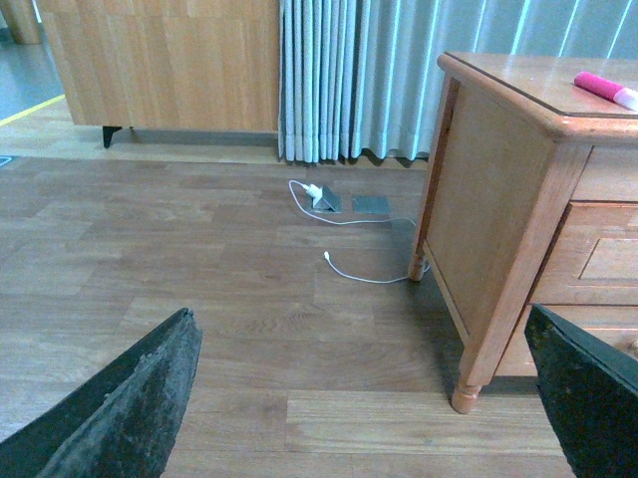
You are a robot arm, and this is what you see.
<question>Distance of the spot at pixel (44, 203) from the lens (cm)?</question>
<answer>124.3 cm</answer>
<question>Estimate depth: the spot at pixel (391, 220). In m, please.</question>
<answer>1.243 m</answer>
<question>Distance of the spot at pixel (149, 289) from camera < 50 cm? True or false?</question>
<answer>False</answer>
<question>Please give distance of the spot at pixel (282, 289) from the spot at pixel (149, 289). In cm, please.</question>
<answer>31.5 cm</answer>
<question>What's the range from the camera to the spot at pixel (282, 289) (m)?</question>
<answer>0.953 m</answer>
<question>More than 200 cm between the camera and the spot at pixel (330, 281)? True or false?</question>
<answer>False</answer>
